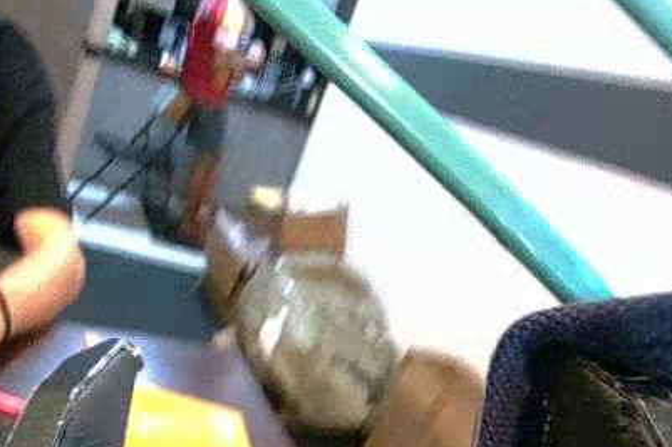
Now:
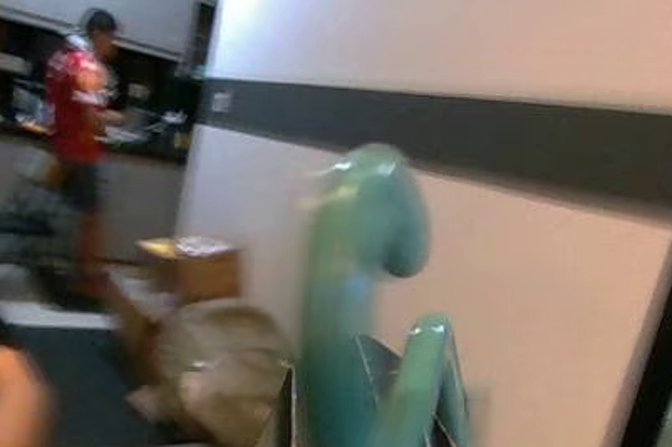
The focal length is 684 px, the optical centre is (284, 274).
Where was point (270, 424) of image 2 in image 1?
on the gripper
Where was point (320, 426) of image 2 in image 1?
on the gripper
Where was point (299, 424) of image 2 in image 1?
on the gripper
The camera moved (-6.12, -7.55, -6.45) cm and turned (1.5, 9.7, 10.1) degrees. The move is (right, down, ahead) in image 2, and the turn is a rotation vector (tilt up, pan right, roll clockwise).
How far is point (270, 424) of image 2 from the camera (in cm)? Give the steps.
Match in image 1: it moves with the camera, so can't triangulate
Estimated depth ~ 8.4 cm
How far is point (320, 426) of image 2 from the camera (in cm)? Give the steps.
Match in image 1: it moves with the camera, so can't triangulate
Estimated depth ~ 7.3 cm
